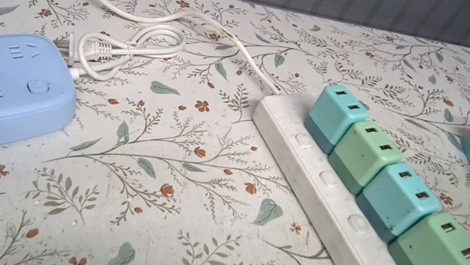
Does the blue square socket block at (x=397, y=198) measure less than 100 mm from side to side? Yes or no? yes
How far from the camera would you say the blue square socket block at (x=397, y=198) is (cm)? 26.5
